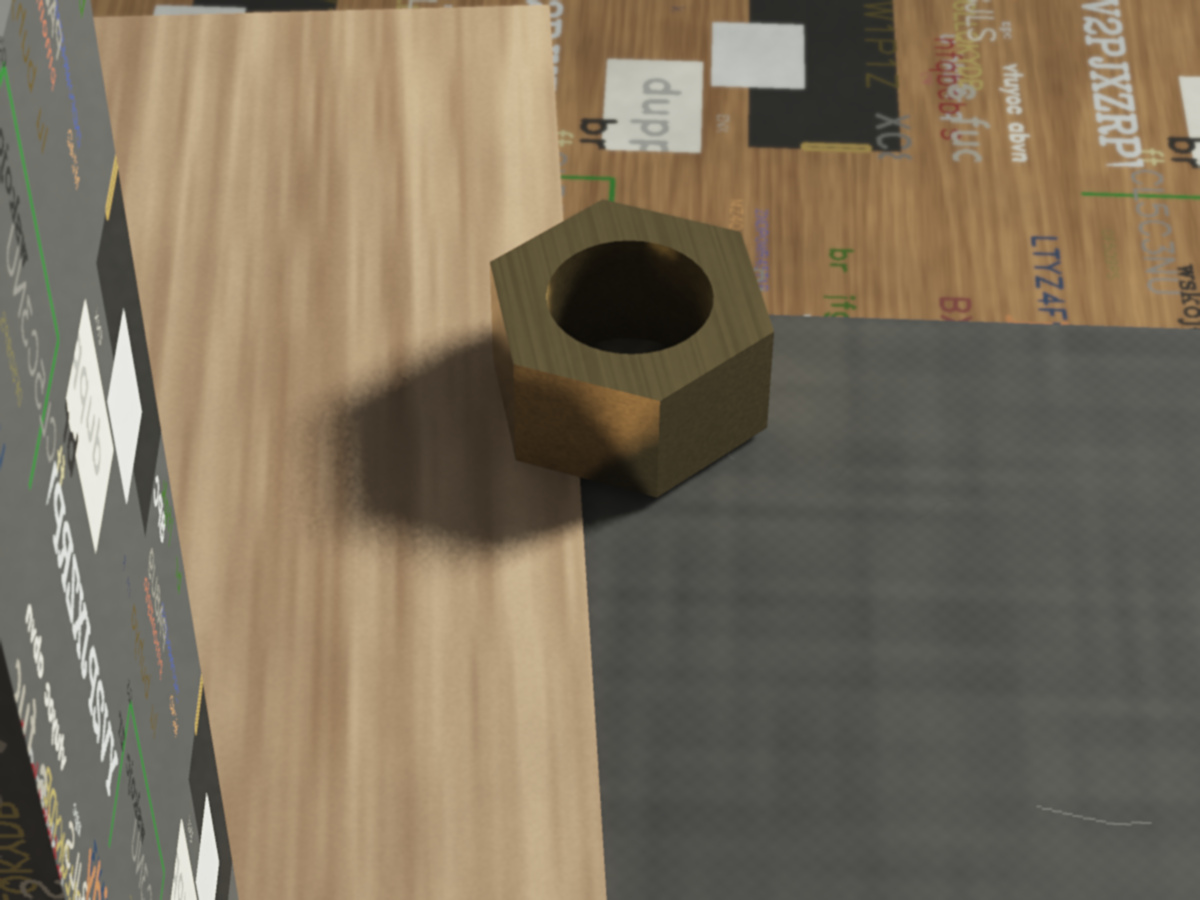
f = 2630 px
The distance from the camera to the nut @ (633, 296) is 40 centimetres.
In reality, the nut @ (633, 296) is 4 centimetres wide.
